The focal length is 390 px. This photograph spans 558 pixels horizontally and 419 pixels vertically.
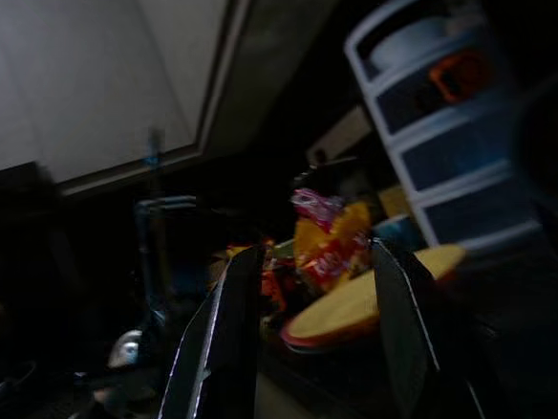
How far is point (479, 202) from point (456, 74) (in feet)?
0.66

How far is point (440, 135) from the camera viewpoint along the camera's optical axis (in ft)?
2.02

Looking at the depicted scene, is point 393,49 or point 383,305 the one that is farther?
point 393,49

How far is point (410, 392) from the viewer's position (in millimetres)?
72

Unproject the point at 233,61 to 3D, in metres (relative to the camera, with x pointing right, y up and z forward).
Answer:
(-0.127, 0.413, 1.075)

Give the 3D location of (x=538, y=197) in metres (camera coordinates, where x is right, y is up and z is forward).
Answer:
(0.271, 0.013, 0.402)

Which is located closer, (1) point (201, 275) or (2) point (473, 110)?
(1) point (201, 275)

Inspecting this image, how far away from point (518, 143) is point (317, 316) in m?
0.31

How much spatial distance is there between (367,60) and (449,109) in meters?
0.17

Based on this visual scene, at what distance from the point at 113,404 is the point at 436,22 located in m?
0.66

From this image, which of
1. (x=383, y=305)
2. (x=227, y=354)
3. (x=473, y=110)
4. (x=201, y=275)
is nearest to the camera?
(x=227, y=354)

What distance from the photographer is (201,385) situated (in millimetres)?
64

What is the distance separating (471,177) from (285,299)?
0.40 m

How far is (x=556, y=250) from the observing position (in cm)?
40.9

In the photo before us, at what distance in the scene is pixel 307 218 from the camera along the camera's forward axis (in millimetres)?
788

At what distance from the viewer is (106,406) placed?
0.35 meters

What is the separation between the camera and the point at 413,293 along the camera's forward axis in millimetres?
80

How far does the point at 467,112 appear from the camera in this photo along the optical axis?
0.59 m

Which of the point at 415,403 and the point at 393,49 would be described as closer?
the point at 415,403

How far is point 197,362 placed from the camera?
0.07 metres

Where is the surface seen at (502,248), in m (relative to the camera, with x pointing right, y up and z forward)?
(0.330, -0.057, 0.572)

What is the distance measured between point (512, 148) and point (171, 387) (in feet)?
1.49

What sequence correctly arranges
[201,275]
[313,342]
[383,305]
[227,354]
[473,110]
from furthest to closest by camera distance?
[473,110]
[313,342]
[201,275]
[383,305]
[227,354]
